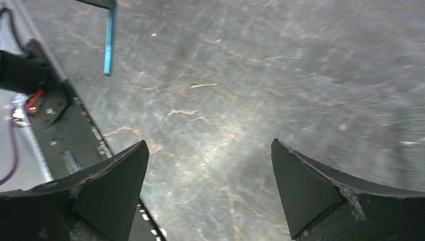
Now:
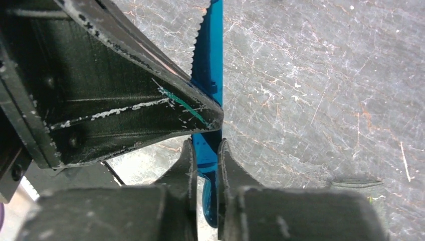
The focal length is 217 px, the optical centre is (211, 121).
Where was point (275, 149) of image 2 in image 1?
[287, 69]
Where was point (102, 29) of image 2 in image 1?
moved
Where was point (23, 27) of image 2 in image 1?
moved
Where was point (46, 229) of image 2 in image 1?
on the gripper
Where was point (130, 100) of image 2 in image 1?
moved
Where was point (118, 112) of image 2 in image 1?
out of view
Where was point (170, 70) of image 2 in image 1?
moved
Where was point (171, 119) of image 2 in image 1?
moved
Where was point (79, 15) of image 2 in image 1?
moved
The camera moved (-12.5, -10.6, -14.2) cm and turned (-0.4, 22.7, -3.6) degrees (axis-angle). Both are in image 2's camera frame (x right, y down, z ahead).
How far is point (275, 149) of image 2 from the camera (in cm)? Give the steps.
Same point in image 1: (287, 69)
Lens distortion: small
Corrected for the turn = (287, 69) rotated by (0.4, -22.7, 3.6) degrees = (201, 72)
Shift in y = 72 - 149 = -77 px
Pixels from centre = 72 - 121 = -49 px
Depth = (focal length × move down - pixels from centre × move ahead) / shift = (217 × (-10.6) - (-49) × (-14.2)) / (-77) = (-2300.2 - 695.8) / (-77) = -2996 / (-77) = 38.9 cm
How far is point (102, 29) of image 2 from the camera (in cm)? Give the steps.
Same point in image 1: it moved, so can't triangulate
Estimated depth ≈ 6.9 cm
